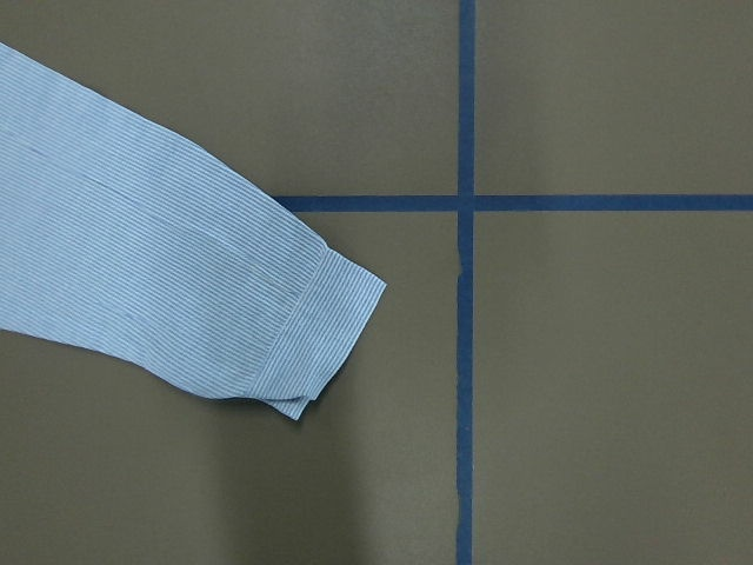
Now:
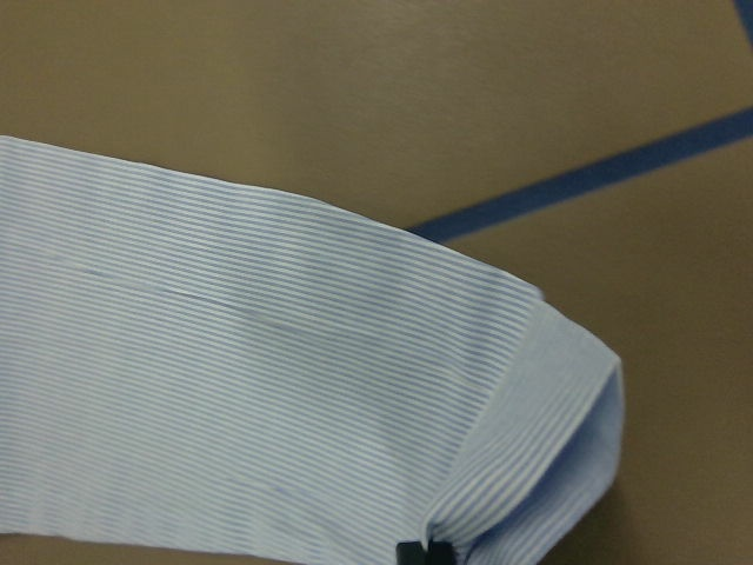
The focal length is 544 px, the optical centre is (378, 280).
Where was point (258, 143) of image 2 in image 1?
[167, 104]
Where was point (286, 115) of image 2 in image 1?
[190, 94]
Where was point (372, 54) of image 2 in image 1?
[254, 77]
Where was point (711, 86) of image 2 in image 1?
[430, 168]
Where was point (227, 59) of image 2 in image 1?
[163, 43]
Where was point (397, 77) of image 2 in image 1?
[265, 97]
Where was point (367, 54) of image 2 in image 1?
[252, 76]
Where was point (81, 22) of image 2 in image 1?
out of view
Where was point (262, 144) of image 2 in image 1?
[169, 106]
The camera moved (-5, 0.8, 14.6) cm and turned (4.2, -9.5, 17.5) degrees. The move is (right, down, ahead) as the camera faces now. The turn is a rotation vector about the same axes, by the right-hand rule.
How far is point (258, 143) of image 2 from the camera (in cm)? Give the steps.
In image 1: (167, 104)
Lens distortion: small
Without the rotation = (167, 104) rotated by (-4.2, 9.5, -17.5) degrees = (233, 208)
Disparity in y = 208 - 143 = 65 px
Pixels from centre = 208 - 280 = -72 px
Depth = (focal length × move down - pixels from centre × move ahead) / disparity = (544 × 0.8 - (-72) × 14.6) / 65 = (435.2 - (-1051.2)) / 65 = 1486.4 / 65 = 22.9 cm
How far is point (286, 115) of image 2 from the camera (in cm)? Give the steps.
In image 1: (190, 94)
Lens distortion: small
Without the rotation = (190, 94) rotated by (-4.2, 9.5, -17.5) degrees = (250, 192)
Disparity in y = 192 - 115 = 77 px
Pixels from centre = 192 - 280 = -88 px
Depth = (focal length × move down - pixels from centre × move ahead) / disparity = (544 × 0.8 - (-88) × 14.6) / 77 = (435.2 - (-1284.8)) / 77 = 1720 / 77 = 22.3 cm
